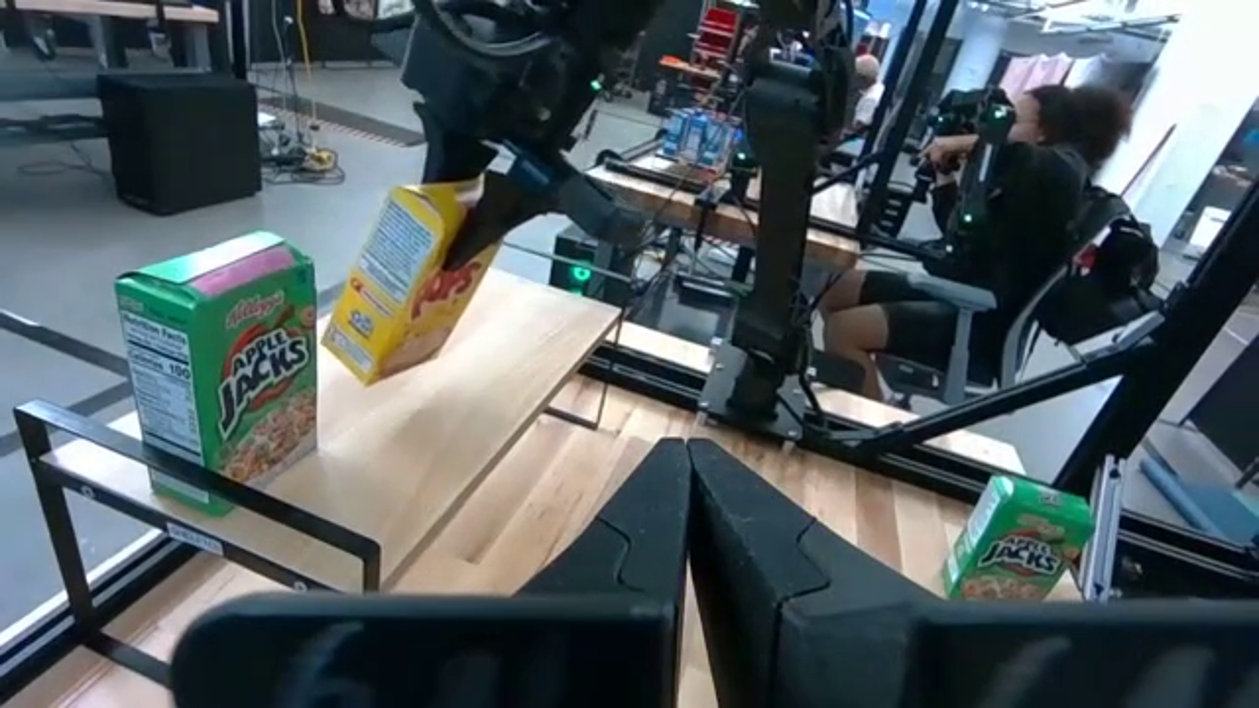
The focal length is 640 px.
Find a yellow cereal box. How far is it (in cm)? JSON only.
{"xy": [404, 301], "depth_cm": 39.0}
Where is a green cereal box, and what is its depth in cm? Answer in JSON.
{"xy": [217, 307], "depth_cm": 27.6}
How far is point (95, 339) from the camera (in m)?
1.920
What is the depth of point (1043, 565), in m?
0.556
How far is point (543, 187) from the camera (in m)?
0.344
